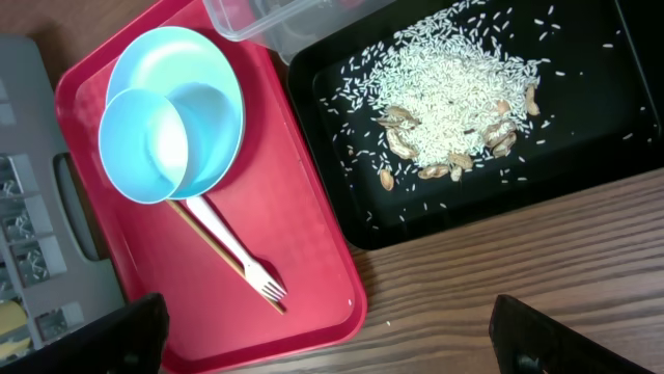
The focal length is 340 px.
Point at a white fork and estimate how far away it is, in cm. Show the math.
Position in the image: (261, 281)
Edge pixels: (190, 199), (278, 299)
Apparent size = sqrt((278 - 190)^2 + (299 - 199)^2) = 133 px
Physical size: about 15.1 cm
Distance from the camera = focal length * physical size / apparent size = 340 * 15.1 / 133 = 38.6 cm
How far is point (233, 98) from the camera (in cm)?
35.1
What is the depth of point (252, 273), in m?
0.371
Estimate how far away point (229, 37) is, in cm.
24.3
